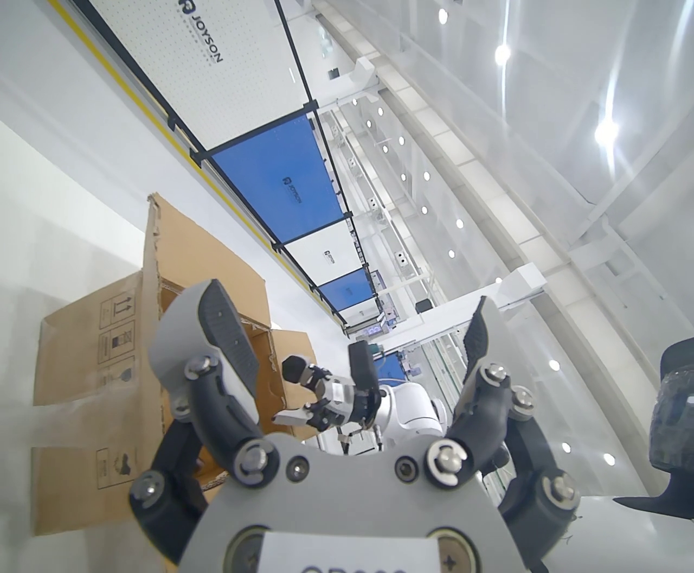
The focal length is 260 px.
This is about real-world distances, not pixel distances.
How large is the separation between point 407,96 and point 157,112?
252.72 inches

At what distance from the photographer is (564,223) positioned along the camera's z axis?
14.810ft

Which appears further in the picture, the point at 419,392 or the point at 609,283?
the point at 609,283

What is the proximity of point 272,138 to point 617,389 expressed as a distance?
611.4cm

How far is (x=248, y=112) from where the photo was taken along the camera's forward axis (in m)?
2.026

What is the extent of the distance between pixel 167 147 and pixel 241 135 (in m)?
0.600

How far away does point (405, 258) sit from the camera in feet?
23.779

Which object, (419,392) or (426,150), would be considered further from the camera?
(426,150)

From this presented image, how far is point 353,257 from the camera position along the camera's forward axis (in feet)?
13.423

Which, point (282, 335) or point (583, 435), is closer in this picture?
point (282, 335)

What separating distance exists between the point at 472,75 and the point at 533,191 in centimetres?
256.8

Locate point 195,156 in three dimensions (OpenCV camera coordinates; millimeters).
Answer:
(-1380, -1141, 2189)

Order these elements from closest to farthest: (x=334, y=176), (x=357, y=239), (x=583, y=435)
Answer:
(x=334, y=176), (x=357, y=239), (x=583, y=435)

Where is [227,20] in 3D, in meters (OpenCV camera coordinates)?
(-0.803, -1.686, 1.510)

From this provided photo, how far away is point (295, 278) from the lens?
378.8 cm

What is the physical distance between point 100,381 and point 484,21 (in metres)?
6.392

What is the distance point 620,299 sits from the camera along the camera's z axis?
4072mm

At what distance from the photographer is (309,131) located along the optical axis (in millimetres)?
2308

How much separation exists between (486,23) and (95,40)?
17.911 feet

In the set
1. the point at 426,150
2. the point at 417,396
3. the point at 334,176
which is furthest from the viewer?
the point at 426,150

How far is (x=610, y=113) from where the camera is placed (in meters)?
3.041

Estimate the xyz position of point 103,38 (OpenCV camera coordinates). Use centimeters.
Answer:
(-157.4, -156.2, 141.6)

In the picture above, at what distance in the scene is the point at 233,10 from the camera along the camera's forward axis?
1477 millimetres
